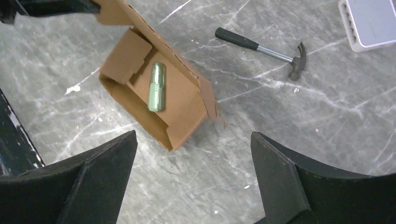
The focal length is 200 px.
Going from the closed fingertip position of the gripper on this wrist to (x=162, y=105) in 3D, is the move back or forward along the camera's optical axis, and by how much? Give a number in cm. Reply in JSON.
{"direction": "forward", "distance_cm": 20.9}

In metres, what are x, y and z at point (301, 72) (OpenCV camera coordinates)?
(0.176, -0.068, 0.358)

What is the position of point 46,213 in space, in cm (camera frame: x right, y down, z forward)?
(-4.9, 3.2, 6.3)

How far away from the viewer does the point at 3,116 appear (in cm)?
39.4

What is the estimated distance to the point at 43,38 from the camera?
40.8cm

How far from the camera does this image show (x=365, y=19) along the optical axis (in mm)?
337

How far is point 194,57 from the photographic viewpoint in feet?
1.235

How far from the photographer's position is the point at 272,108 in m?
0.355

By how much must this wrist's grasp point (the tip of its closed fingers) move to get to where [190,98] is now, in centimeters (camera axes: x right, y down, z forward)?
(-1.3, -4.1, 20.2)

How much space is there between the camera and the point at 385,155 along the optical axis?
33.2cm

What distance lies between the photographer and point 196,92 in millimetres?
350

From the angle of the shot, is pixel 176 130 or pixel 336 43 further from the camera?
pixel 336 43

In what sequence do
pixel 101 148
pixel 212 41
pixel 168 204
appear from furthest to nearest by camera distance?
pixel 212 41
pixel 168 204
pixel 101 148

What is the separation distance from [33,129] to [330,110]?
549 mm

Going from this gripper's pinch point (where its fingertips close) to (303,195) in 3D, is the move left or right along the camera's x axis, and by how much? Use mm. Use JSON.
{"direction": "right", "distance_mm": 43}

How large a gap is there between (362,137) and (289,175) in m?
0.346

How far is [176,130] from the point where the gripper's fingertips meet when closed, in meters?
0.181

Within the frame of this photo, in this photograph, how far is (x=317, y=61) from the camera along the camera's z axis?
358mm

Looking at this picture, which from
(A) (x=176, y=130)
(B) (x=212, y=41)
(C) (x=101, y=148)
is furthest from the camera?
(B) (x=212, y=41)

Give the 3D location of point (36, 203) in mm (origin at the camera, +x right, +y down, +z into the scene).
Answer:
(-48, 27, 59)

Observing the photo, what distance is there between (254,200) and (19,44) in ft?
1.804

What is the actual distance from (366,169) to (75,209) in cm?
41.5

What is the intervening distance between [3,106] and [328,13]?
64.5 centimetres

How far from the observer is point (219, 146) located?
354 millimetres

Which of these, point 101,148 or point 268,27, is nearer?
point 101,148

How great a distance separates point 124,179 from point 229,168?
0.250 metres

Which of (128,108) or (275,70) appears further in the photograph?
(275,70)
